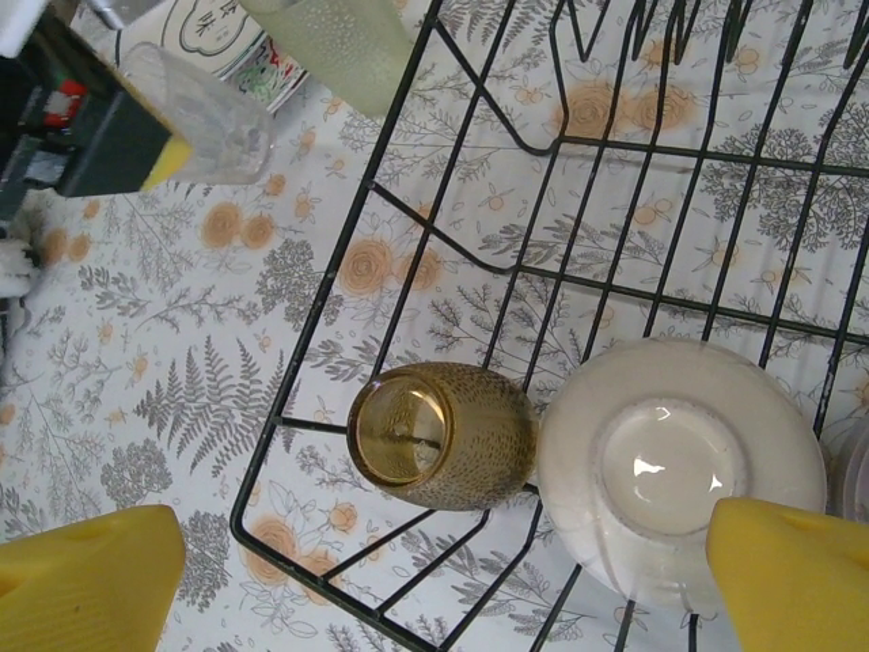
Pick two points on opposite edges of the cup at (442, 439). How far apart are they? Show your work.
True size ≈ 6.1 cm
Edge pixels: (442, 363), (442, 508)
Size in pixels = 508 − 363 = 145 px
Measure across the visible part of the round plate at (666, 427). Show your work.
True size ≈ 9.6 cm
Edge pixels: (577, 558), (768, 375)
Size in pixels = √((768 − 577)² + (558 − 375)²) = 265 px
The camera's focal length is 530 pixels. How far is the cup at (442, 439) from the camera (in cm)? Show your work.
Depth = focal length × true size ÷ size in pixels = 530 × 6.1 ÷ 145 = 22.3 cm
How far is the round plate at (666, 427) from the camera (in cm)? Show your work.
Depth = focal length × true size ÷ size in pixels = 530 × 9.6 ÷ 265 = 19.2 cm
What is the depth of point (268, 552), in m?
0.21
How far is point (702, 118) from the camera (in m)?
0.30
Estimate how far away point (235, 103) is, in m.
0.33
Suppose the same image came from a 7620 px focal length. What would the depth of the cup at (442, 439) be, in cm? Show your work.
Depth = focal length × true size ÷ size in pixels = 7620 × 6.1 ÷ 145 = 320.6 cm
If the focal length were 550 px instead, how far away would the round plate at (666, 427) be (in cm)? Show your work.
Depth = focal length × true size ÷ size in pixels = 550 × 9.6 ÷ 265 = 19.9 cm
